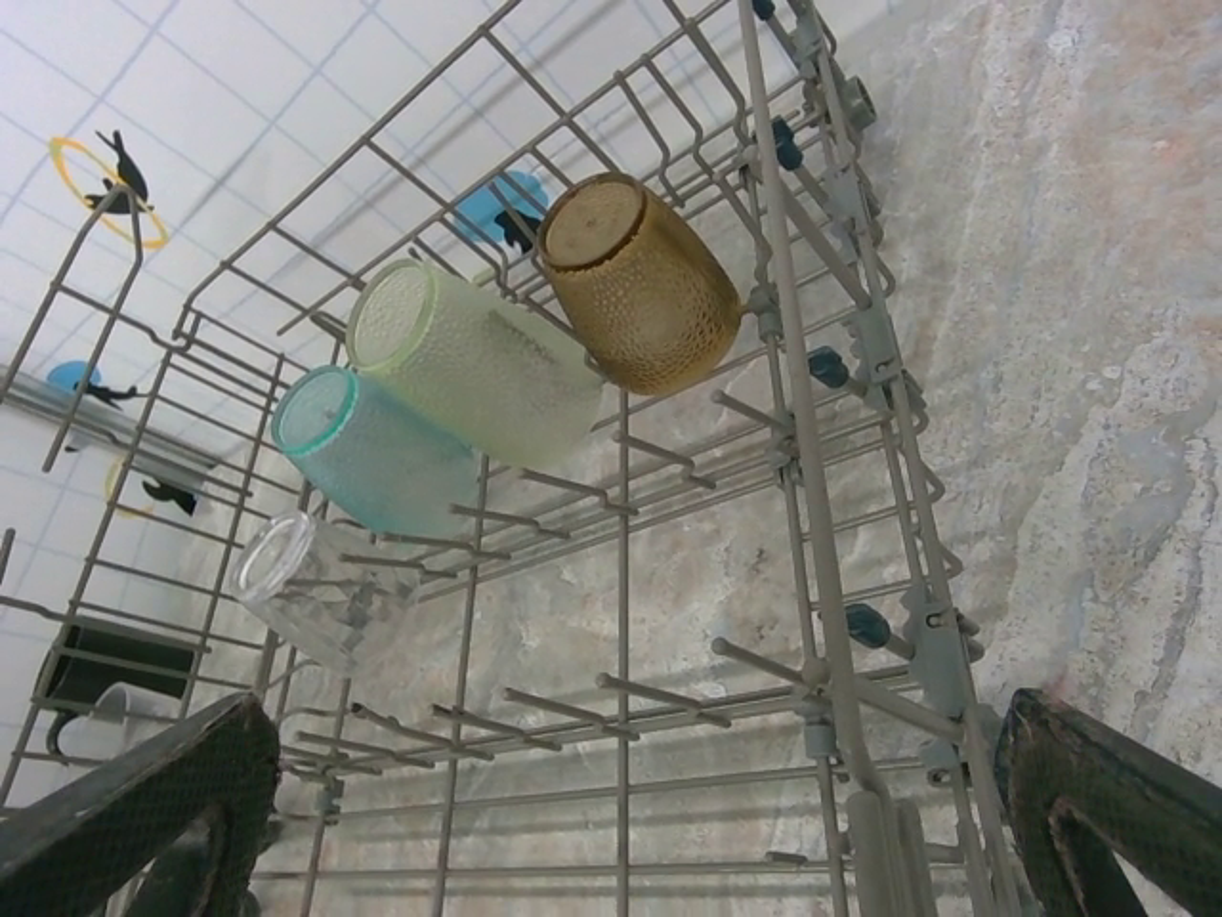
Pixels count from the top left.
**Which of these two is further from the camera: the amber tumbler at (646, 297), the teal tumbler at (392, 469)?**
The teal tumbler.

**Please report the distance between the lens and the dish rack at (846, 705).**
0.132 metres.

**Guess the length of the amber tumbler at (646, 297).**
0.098 metres.

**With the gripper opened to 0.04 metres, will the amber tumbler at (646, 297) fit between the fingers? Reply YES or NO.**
NO.

